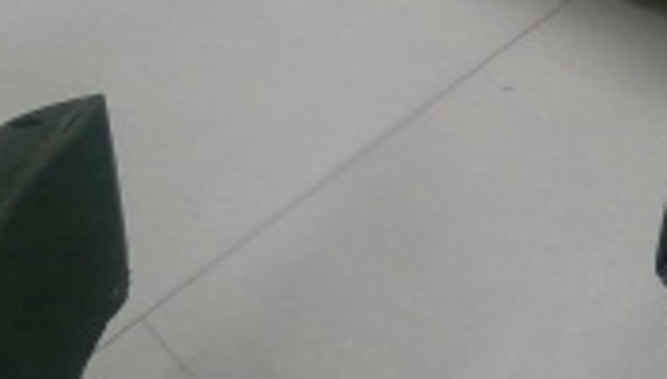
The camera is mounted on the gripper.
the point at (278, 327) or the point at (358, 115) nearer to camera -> the point at (278, 327)
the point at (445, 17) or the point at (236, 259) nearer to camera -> the point at (236, 259)
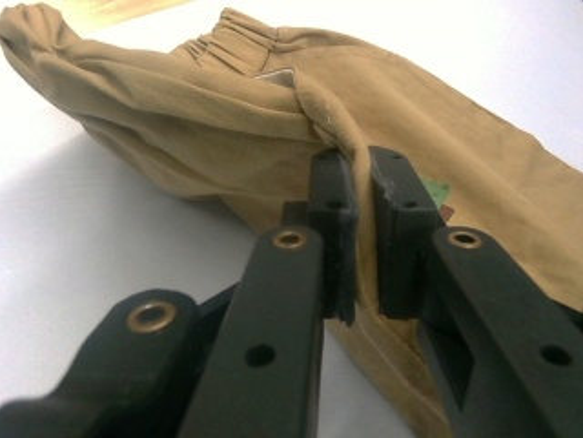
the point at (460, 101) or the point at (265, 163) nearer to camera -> the point at (265, 163)
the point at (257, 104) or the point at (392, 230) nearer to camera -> the point at (392, 230)
